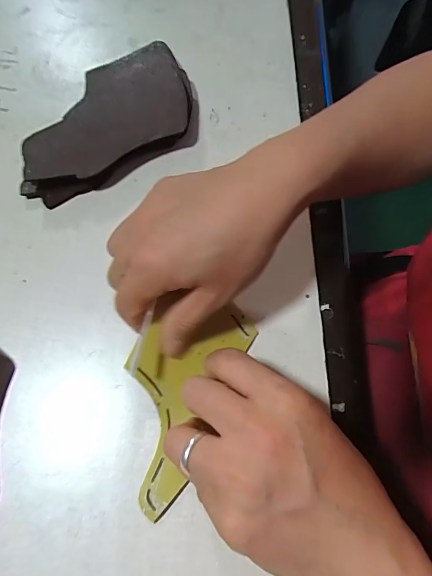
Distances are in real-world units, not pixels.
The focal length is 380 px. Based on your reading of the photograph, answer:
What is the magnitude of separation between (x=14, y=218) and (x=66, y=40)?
7.86 inches

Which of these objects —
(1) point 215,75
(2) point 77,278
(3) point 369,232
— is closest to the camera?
(2) point 77,278

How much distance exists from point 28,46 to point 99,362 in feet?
1.065

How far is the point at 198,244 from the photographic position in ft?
0.647

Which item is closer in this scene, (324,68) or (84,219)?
(84,219)

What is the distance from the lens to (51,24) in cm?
37.9

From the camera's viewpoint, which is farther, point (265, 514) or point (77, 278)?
point (77, 278)

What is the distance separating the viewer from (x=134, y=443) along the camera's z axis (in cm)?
24.8

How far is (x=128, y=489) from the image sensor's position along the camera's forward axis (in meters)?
0.238

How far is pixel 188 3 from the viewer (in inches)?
15.07

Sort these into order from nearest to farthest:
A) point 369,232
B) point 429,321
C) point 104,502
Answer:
1. point 429,321
2. point 104,502
3. point 369,232

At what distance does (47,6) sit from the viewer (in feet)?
1.266

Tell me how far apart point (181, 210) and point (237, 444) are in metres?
0.122

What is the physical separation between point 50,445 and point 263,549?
0.153 m

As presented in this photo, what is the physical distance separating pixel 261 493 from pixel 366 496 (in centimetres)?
5.4

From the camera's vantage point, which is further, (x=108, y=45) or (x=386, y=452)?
(x=108, y=45)

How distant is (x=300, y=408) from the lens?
187 millimetres

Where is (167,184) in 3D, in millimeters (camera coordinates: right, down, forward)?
(-30, -63, 229)

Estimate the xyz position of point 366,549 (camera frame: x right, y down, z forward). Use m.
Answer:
(0.067, 0.117, 0.168)

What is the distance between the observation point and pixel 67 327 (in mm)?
275

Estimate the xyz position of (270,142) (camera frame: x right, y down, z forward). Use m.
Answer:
(0.032, -0.086, 0.222)

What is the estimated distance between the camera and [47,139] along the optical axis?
0.314 metres

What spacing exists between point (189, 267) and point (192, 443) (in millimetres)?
91
